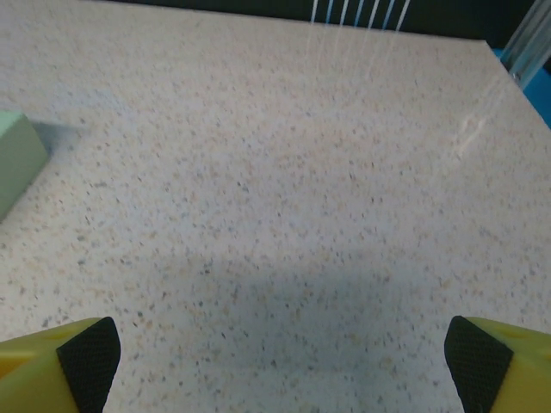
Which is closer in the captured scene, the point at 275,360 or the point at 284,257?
the point at 275,360

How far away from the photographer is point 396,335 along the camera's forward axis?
19.1cm

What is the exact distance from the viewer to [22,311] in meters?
0.180

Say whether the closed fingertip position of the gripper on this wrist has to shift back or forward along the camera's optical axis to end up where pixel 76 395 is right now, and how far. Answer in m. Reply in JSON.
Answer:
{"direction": "back", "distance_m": 0.017}

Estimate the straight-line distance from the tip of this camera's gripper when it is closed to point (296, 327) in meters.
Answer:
0.102

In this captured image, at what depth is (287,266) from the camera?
211 millimetres

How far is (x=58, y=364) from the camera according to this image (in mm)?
70

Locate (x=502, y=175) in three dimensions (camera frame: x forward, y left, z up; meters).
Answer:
(0.281, -0.190, 0.029)

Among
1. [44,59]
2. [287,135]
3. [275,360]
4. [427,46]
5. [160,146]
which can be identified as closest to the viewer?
[275,360]

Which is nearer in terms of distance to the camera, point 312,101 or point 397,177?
point 397,177

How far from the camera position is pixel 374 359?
18.3 centimetres

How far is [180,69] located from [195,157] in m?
0.124

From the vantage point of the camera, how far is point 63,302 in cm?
18.5

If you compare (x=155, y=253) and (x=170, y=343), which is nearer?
(x=170, y=343)

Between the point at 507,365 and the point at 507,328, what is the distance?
0.014m

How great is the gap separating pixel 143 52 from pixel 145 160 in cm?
15.7

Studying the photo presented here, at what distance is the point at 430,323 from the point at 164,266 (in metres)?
0.162

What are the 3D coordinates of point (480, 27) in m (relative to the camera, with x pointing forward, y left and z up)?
(0.425, -0.260, 0.232)

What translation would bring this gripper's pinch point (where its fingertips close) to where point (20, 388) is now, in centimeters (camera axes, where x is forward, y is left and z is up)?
(-3.3, 4.8, 0.2)

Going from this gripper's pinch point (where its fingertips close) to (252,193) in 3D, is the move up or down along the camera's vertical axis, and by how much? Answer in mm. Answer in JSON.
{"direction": "up", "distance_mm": 47}

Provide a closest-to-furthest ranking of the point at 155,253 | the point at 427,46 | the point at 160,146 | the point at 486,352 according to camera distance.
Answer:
the point at 486,352, the point at 155,253, the point at 160,146, the point at 427,46

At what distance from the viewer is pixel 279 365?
0.578 feet

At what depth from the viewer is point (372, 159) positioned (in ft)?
0.910

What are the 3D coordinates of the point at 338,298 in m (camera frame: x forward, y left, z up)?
(0.202, -0.037, -0.053)

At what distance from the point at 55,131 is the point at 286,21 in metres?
0.294

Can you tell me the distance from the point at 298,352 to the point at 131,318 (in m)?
0.093

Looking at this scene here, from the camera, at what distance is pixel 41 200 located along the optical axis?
0.733 ft
